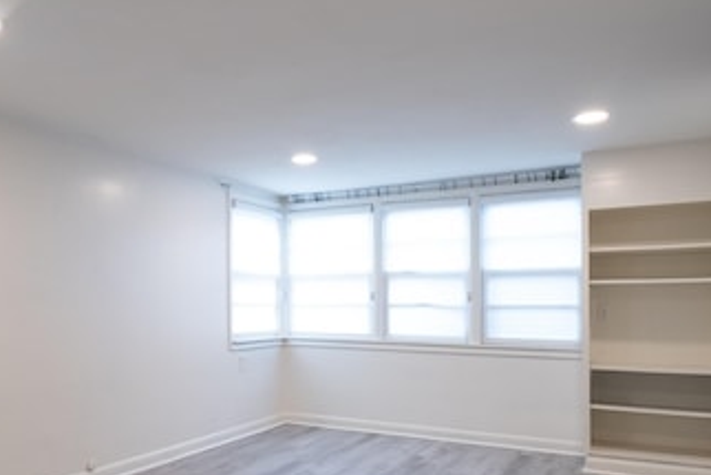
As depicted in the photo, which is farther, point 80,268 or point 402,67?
point 80,268

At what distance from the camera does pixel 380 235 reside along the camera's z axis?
636cm

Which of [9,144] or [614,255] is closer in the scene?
[9,144]

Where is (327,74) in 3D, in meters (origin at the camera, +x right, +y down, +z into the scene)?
(-0.15, -0.77, 3.25)

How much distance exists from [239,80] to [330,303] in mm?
3569

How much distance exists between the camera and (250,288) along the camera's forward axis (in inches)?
241

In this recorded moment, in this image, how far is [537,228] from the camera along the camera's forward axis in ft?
19.2

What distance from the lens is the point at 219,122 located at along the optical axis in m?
3.95

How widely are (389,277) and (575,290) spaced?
154 centimetres

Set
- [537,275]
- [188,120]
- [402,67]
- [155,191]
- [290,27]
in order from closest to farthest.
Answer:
[290,27], [402,67], [188,120], [155,191], [537,275]

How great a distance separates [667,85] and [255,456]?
3.59 meters

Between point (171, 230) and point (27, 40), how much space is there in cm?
247

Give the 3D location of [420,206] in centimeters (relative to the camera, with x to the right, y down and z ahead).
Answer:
(54, -26, 623)

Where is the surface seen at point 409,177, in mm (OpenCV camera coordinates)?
(418, -493, 5923)

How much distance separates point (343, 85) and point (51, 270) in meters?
2.08

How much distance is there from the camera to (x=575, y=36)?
3031mm

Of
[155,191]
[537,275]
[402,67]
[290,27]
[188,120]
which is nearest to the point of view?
[290,27]

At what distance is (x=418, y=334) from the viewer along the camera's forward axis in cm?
615

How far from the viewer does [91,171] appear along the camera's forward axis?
4.20 metres

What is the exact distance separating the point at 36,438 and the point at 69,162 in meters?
1.76

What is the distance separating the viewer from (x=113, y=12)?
95.7 inches

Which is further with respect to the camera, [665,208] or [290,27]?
[665,208]

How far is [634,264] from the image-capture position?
555cm
